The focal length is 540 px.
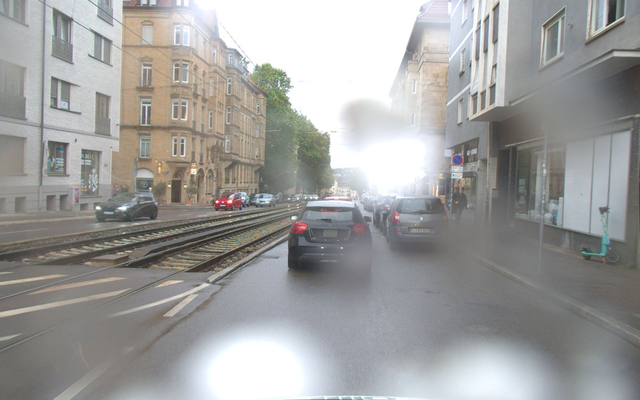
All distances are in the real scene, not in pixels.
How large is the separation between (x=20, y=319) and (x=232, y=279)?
411 cm

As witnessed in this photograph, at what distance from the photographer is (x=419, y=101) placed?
175ft

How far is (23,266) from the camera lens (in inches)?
403

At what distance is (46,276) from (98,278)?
84 centimetres

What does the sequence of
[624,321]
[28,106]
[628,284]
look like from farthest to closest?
[28,106] → [628,284] → [624,321]

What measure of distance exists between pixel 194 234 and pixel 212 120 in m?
41.7

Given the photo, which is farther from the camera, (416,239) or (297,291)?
(416,239)

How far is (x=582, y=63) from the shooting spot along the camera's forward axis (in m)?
14.6

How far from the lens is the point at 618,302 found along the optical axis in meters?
7.52

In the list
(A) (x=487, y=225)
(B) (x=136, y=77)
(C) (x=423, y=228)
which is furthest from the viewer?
(B) (x=136, y=77)

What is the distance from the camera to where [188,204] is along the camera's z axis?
177 ft

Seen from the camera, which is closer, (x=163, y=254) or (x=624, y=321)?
(x=624, y=321)

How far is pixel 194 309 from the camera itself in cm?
721

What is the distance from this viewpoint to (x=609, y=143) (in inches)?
506

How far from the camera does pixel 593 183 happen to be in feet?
44.7

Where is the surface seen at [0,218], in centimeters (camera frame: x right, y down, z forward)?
(-1452, 92, 2408)

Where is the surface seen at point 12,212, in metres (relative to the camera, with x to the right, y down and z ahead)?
(-15.39, 0.74, 26.47)

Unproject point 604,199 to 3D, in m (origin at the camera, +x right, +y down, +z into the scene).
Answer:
(6.72, 0.07, 12.96)

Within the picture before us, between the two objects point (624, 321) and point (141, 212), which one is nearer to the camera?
point (624, 321)

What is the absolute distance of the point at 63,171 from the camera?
3147 cm

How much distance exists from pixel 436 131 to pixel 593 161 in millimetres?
38202

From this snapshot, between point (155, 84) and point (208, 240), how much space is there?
129 ft

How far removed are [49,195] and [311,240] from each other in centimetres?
2418
